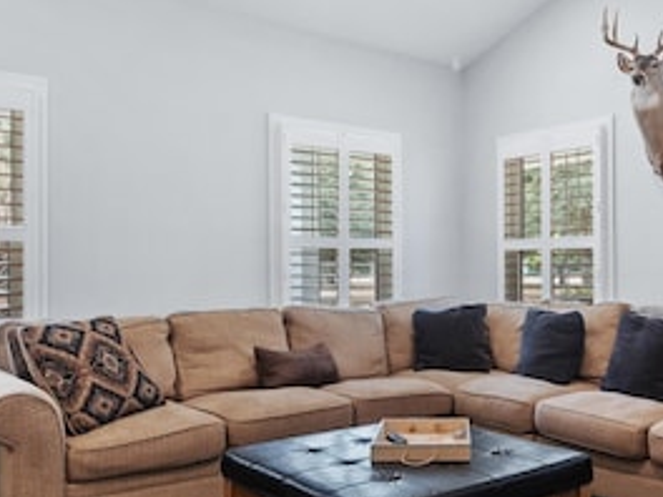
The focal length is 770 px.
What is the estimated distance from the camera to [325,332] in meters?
4.66

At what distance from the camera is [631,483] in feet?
10.6

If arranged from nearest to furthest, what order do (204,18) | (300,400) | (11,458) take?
(11,458), (300,400), (204,18)

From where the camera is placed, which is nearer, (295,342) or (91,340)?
(91,340)

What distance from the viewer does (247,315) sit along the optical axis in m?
4.56

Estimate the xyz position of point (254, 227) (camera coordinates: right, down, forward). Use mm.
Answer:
(-439, -123, 4967)

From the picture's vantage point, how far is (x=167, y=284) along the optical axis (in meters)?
4.68

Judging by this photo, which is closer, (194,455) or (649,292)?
(194,455)

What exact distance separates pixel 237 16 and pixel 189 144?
859 mm

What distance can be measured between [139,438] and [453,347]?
2.04 meters

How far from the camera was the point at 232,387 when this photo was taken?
4.30 metres

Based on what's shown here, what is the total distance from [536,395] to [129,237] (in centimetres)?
240

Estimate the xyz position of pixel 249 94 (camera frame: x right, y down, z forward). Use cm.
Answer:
(-46, -94, 498)

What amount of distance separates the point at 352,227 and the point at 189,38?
1.52 metres

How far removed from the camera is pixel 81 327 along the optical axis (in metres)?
3.82

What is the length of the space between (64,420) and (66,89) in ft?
6.03

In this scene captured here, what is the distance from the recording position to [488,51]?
5579 mm

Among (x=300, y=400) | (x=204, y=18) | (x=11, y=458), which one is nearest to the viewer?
(x=11, y=458)

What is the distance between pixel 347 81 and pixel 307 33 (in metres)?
0.40

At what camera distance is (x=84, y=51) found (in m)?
4.47

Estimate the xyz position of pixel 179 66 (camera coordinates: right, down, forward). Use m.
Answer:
(-0.83, -1.04, 4.75)

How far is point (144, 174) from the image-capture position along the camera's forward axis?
4.62 m
